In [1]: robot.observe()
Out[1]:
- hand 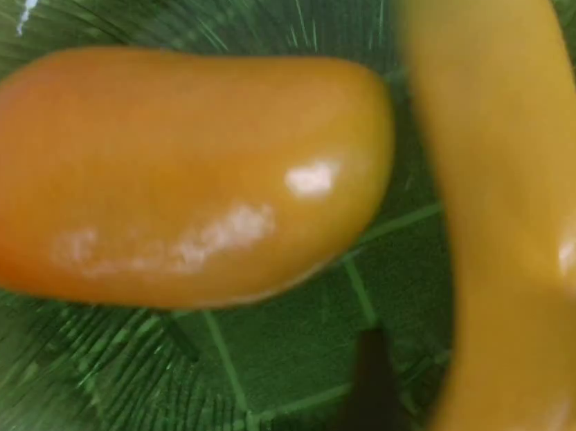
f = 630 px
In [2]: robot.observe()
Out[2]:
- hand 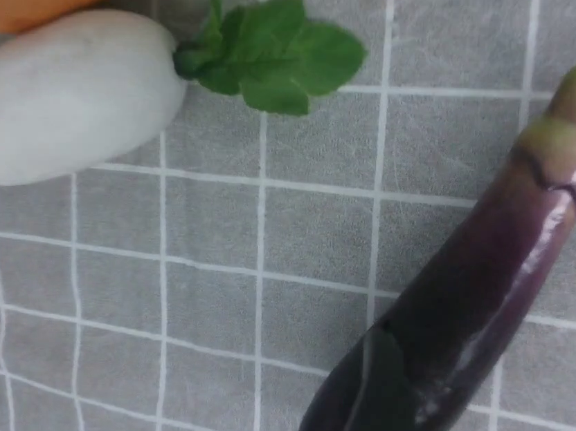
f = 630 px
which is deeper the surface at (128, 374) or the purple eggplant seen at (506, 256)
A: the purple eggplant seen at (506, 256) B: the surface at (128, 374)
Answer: B
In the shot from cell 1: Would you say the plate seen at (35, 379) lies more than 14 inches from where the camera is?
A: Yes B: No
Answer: B
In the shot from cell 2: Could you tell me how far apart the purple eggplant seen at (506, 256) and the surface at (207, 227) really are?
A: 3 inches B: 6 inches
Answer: B
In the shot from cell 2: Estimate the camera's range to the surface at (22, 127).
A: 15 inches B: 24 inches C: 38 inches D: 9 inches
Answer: D
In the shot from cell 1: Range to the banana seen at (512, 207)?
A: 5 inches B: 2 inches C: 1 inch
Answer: A
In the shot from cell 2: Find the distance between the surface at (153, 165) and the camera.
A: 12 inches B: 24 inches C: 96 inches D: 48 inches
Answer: A
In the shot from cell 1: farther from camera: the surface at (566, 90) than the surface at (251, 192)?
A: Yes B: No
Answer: B
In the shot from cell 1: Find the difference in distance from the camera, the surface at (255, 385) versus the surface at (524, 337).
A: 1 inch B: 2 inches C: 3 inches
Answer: C
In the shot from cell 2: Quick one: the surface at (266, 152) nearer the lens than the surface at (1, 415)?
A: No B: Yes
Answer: B
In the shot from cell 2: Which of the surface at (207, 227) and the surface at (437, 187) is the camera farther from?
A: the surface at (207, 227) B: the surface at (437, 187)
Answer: A
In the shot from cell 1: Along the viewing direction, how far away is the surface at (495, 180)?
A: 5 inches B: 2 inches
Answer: A
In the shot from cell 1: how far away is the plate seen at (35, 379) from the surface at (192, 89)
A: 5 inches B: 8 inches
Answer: A
